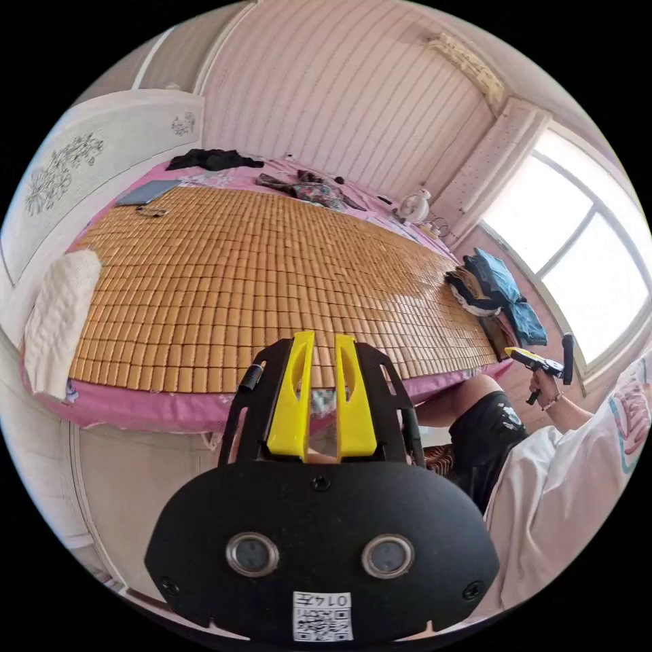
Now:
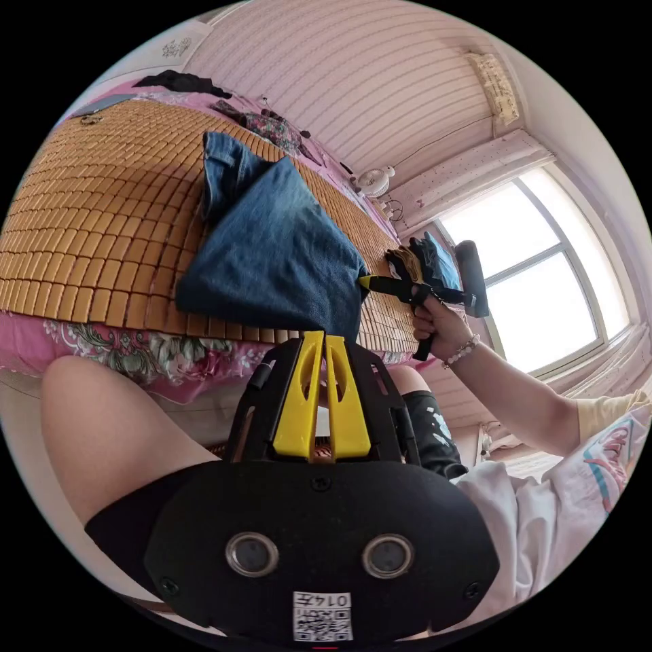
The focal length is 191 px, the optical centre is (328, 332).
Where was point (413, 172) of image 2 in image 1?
[444, 181]
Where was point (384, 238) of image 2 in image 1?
[439, 259]
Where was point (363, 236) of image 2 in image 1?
[421, 268]
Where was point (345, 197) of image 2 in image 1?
[396, 235]
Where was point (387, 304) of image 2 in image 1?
[457, 327]
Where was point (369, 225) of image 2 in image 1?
[423, 254]
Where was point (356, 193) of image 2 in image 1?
[403, 224]
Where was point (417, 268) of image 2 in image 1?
[476, 285]
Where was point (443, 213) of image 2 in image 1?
[485, 213]
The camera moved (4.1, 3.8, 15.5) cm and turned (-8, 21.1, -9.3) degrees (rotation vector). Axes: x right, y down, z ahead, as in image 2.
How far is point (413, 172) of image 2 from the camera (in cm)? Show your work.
Match in image 1: (444, 181)
Lens distortion: too large to triangulate
Depth by eye ≈ 171.6 cm
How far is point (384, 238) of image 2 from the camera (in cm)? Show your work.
Match in image 1: (439, 259)
Lens distortion: too large to triangulate
Depth by eye ≈ 111.3 cm
